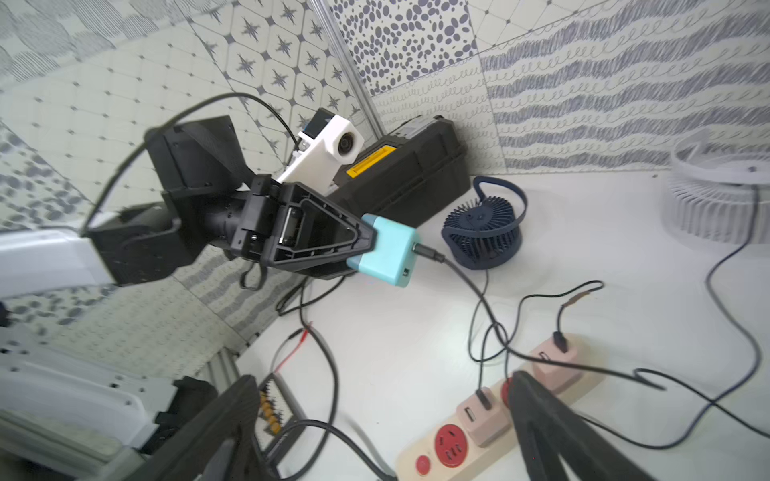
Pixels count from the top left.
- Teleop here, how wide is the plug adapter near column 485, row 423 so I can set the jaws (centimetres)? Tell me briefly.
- 4.8 cm, roughly.
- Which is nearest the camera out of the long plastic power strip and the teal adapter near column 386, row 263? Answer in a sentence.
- The teal adapter is closer to the camera.
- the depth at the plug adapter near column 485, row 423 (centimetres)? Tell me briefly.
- Around 28.5 cm.
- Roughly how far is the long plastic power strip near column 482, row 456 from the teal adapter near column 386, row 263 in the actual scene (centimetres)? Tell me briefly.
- About 24.6 cm.
